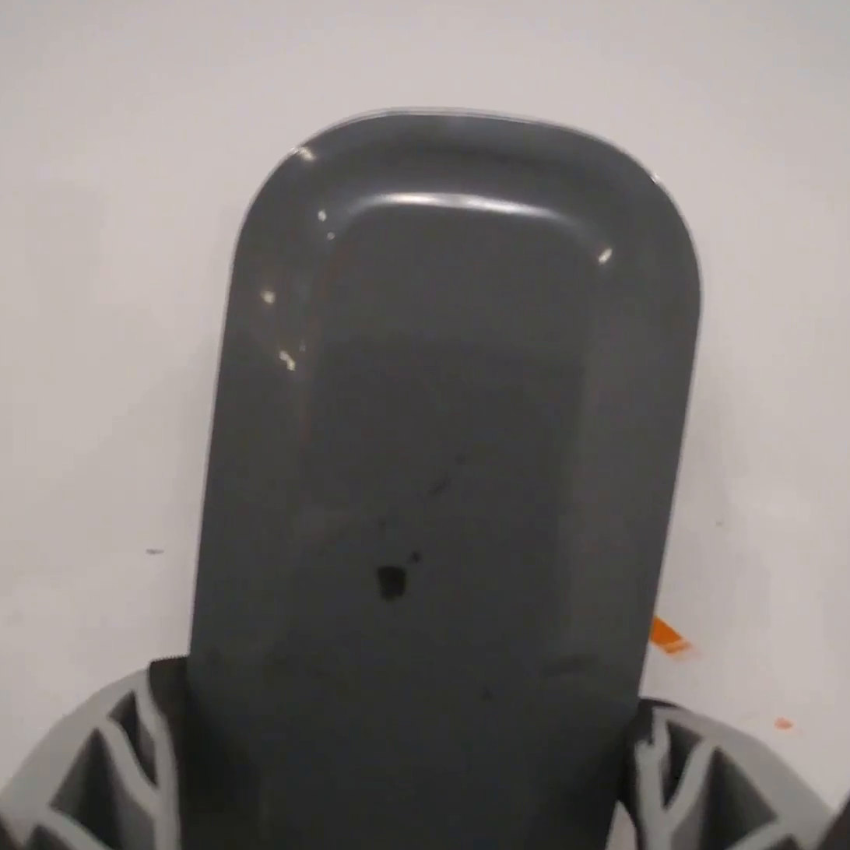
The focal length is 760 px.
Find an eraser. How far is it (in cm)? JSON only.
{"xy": [440, 526], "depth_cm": 9.4}
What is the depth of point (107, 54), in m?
0.107
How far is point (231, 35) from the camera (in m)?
0.105
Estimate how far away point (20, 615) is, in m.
0.118
